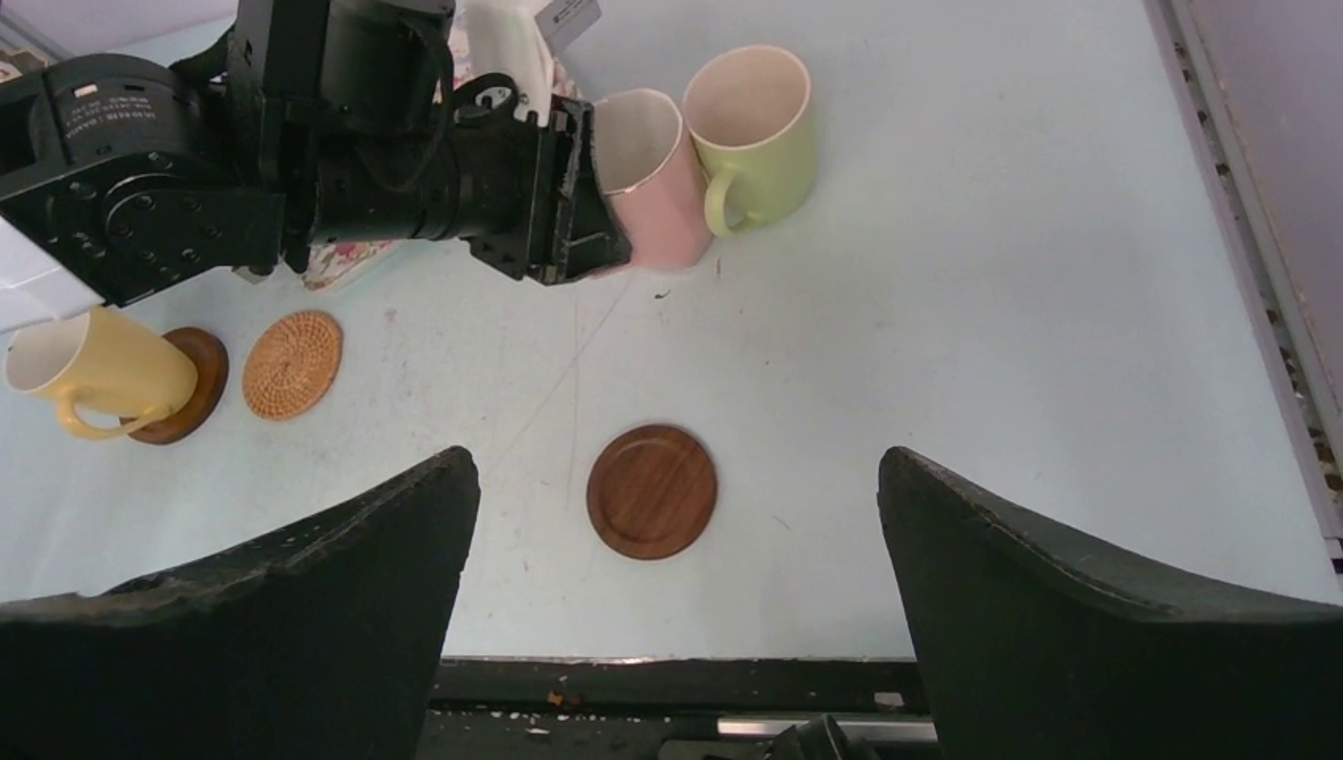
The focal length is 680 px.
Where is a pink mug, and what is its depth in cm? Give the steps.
Position in the image: (659, 212)
Edge pixels: (622, 94), (683, 269)
Size in pixels = √((683 − 622)² + (269 − 94)²) = 185 px
Physical size ≈ 11.8 cm
Depth = focal length × physical size / size in pixels = 680 × 11.8 / 185 = 43.4 cm
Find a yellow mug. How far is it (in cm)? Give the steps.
Position in the image: (95, 363)
Edge pixels: (60, 422), (135, 322)
Size in pixels = √((135 − 60)² + (422 − 322)²) = 125 px
Physical size ≈ 9.2 cm
Depth = focal length × physical size / size in pixels = 680 × 9.2 / 125 = 50.0 cm
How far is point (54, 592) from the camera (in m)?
0.57
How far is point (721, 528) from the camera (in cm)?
43.8
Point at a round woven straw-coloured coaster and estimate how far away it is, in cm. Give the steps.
Position in the image: (292, 364)
Edge pixels: (265, 418), (319, 311)
Size in pixels = √((319 − 265)² + (418 − 311)²) = 120 px
Physical size ≈ 10.0 cm
Depth = focal length × physical size / size in pixels = 680 × 10.0 / 120 = 56.7 cm
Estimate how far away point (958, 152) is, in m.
0.48
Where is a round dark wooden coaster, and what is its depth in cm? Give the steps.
Position in the image: (654, 478)
Edge pixels: (652, 426), (652, 559)
Size in pixels = 559 − 426 = 133 px
Physical size ≈ 8.8 cm
Depth = focal length × physical size / size in pixels = 680 × 8.8 / 133 = 45.0 cm
